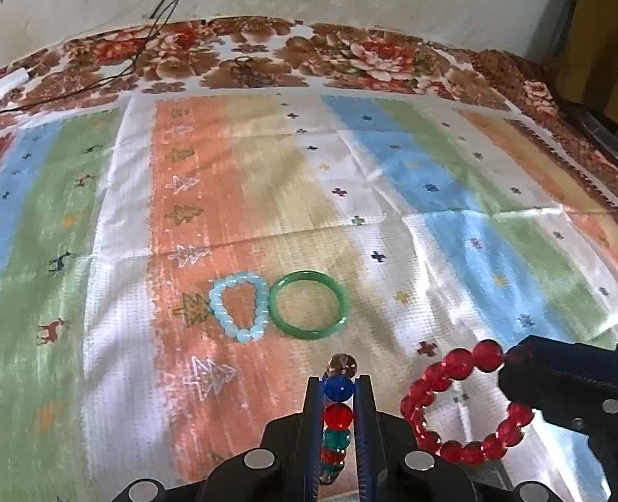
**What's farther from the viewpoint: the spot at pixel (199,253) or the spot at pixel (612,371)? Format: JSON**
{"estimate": "spot at pixel (199,253)"}

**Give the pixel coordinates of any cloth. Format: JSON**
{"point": [28, 275]}

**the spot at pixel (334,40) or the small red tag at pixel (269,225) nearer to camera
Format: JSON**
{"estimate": null}

